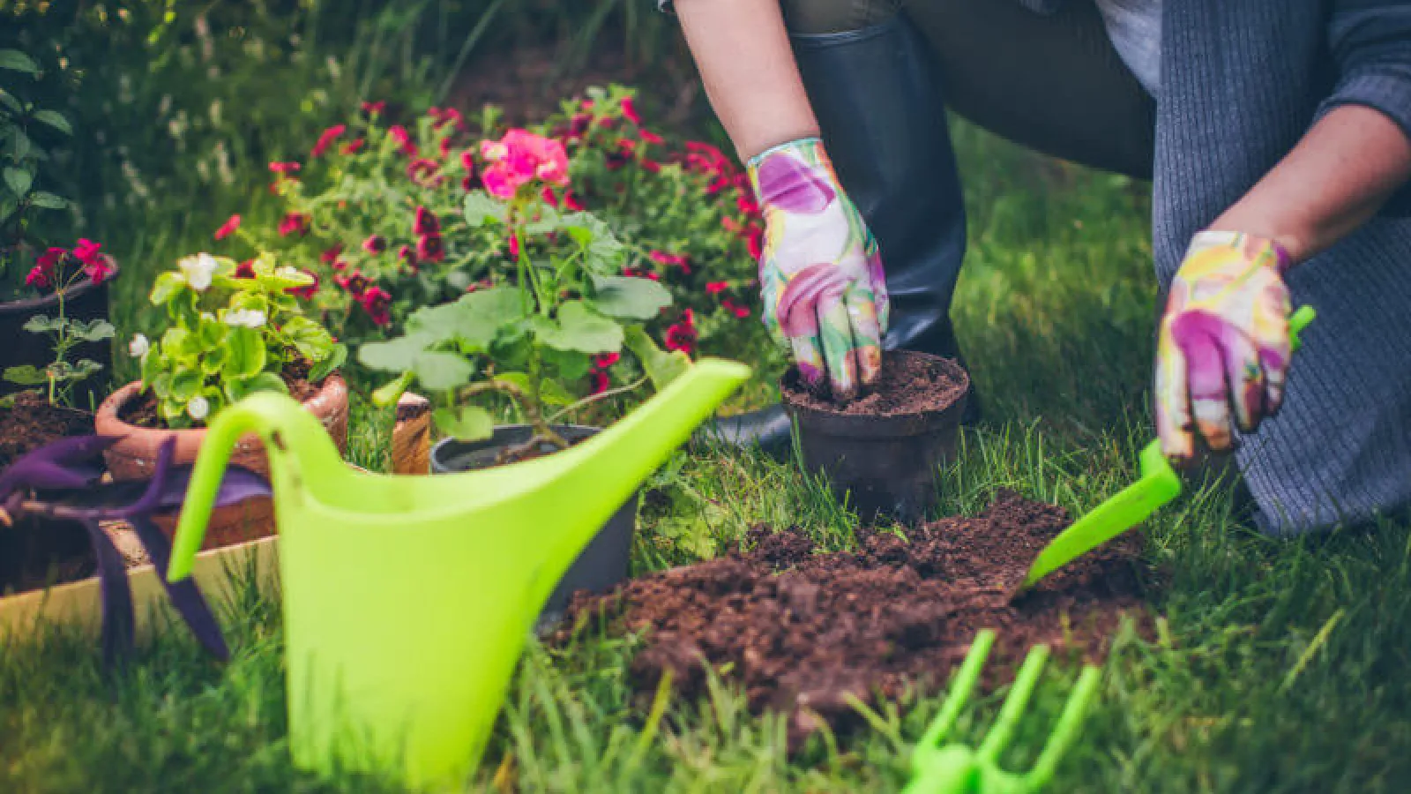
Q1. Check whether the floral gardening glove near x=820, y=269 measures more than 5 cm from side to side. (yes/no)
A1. yes

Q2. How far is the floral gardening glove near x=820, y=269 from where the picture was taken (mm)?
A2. approx. 1168 mm

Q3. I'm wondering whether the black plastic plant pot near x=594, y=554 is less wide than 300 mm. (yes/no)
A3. yes

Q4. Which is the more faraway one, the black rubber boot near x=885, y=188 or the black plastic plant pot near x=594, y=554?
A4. the black rubber boot

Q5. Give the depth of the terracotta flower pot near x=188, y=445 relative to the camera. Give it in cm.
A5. approx. 104.6 cm

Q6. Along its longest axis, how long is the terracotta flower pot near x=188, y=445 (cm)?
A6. approx. 15.2 cm

